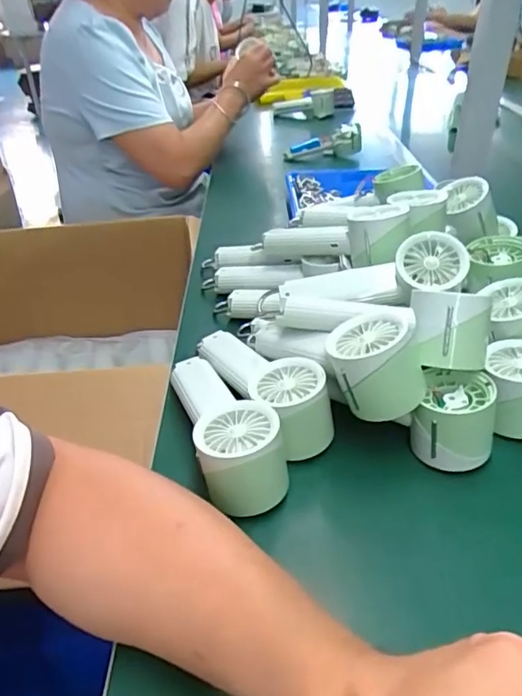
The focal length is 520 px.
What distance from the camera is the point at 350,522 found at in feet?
1.38

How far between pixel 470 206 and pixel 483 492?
354 millimetres

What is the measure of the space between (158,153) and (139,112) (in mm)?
80

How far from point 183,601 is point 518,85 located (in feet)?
7.18

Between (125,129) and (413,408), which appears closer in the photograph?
(413,408)

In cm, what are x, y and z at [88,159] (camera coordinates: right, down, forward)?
(-35.5, -38.8, 106.9)

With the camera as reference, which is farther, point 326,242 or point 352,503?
point 326,242

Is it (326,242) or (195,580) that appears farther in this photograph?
(326,242)

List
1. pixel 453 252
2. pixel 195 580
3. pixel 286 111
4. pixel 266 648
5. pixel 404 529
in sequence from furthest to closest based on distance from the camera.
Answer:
pixel 286 111, pixel 453 252, pixel 404 529, pixel 195 580, pixel 266 648

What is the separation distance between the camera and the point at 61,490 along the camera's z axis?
0.32 meters

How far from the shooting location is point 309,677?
22.2 cm

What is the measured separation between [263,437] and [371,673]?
17.7cm

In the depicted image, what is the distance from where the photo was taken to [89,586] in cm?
29.5

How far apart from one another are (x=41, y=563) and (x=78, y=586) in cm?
2.8

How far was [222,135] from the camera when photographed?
3.815 feet

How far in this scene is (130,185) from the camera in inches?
43.70

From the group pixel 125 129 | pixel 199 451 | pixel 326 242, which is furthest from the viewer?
pixel 125 129

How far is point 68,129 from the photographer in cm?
102.5

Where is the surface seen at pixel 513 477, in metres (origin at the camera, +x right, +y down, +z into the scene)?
(0.200, 0.102, 0.409)

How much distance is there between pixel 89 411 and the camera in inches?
23.82

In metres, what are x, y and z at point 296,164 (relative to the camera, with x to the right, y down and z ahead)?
(0.082, -0.419, 1.183)

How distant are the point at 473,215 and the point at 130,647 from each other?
544 mm

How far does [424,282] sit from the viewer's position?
18.50 inches
